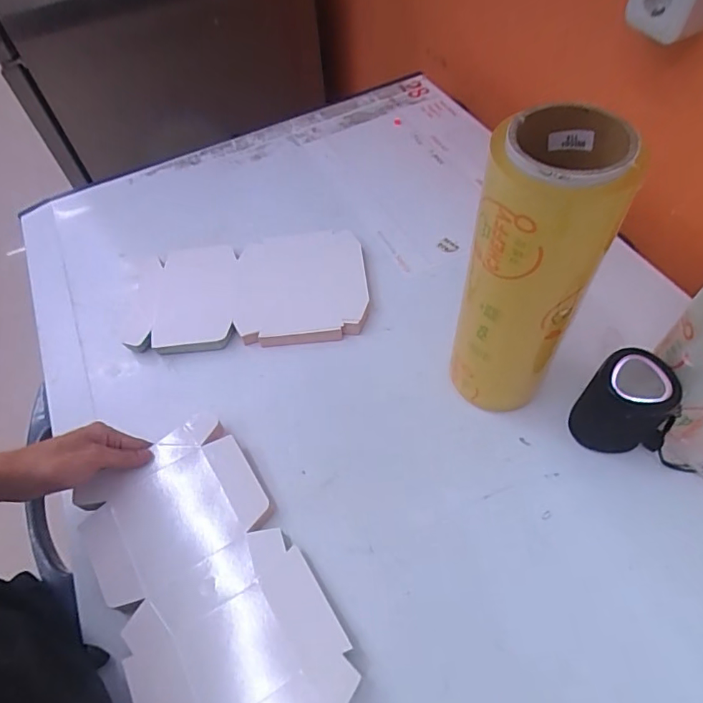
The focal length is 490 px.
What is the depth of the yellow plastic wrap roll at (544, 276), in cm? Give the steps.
Edges: (573, 104), (516, 409)
Actual size ≈ 29.9 cm
Apparent size = √((573 − 516)² + (409 − 104)²) = 310 px
Depth = focal length × actual size ÷ apparent size = 490 × 29.9 ÷ 310 = 47.3 cm
